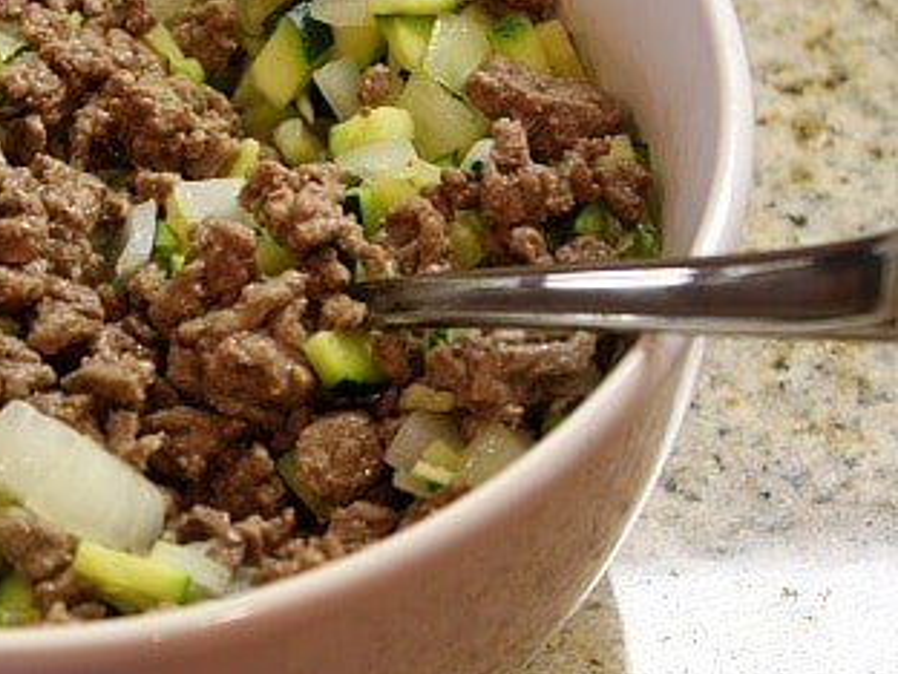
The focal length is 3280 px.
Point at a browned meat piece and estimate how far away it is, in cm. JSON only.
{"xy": [513, 370], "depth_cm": 49.5}
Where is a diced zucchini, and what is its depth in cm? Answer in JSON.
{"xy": [130, 577], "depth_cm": 47.7}
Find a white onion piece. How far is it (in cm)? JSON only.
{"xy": [67, 476], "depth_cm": 49.1}
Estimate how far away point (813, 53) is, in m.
0.649
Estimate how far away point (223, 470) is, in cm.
50.9
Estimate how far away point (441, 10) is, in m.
0.566
